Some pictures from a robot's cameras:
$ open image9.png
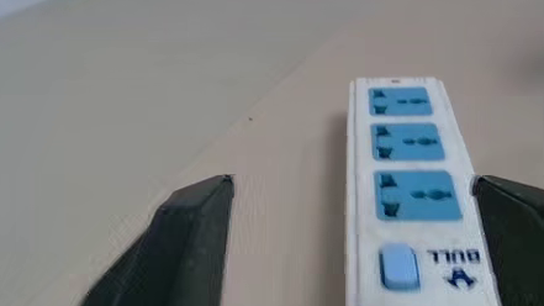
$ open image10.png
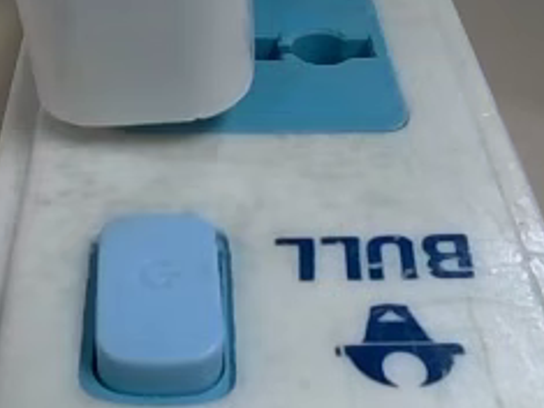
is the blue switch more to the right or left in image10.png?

left

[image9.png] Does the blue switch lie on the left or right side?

right

